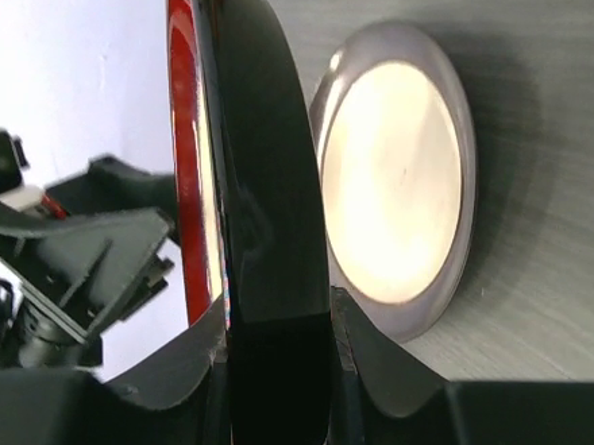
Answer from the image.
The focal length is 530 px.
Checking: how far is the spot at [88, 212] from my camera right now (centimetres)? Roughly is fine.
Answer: 34 centimetres
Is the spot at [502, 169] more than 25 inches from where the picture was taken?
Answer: no
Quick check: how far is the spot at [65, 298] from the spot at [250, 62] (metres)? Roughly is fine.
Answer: 0.22 metres
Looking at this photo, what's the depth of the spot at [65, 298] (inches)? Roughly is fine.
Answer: 11 inches
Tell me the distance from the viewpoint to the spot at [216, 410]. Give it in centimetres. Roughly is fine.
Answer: 8 centimetres
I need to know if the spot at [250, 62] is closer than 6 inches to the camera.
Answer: yes
